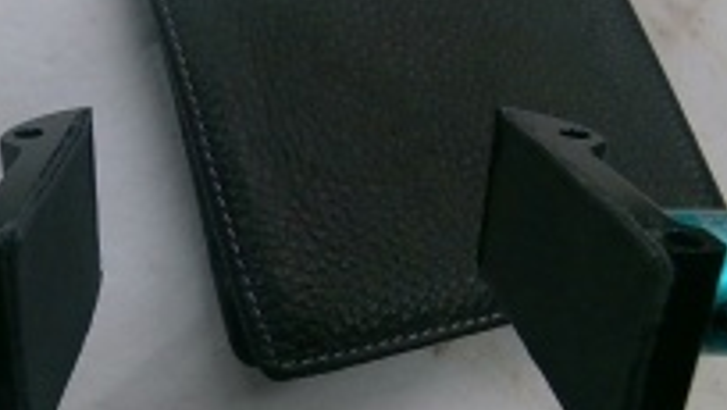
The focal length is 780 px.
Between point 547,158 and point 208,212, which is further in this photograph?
point 208,212

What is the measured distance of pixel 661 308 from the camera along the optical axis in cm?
7.9

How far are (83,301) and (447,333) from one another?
0.244 ft

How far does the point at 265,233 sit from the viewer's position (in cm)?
13.7

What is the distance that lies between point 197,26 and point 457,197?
6.0 centimetres

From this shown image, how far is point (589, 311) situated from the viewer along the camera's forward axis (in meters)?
0.089

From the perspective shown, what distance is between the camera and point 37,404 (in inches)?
3.01

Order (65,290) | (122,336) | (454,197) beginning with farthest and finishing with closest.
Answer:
(454,197) → (122,336) → (65,290)

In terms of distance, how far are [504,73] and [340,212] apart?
0.051 metres

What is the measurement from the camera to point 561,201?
0.094m

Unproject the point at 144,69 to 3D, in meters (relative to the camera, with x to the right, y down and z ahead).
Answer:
(-0.044, -0.027, 0.151)

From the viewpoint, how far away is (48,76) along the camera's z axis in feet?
0.462

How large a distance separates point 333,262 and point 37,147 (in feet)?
0.213

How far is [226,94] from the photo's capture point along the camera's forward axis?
142mm

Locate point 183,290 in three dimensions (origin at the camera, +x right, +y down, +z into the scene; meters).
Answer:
(-0.033, 0.016, 0.139)

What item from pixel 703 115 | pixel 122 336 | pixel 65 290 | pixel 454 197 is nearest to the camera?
pixel 65 290

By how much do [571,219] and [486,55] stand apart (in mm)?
84

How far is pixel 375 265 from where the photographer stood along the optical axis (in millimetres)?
145

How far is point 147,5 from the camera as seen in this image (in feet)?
0.512

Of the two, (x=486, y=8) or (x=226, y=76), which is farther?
(x=486, y=8)

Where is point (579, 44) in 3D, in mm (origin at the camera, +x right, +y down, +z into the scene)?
(47, -36, 180)

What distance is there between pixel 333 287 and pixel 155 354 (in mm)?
34

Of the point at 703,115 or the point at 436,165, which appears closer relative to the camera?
the point at 436,165
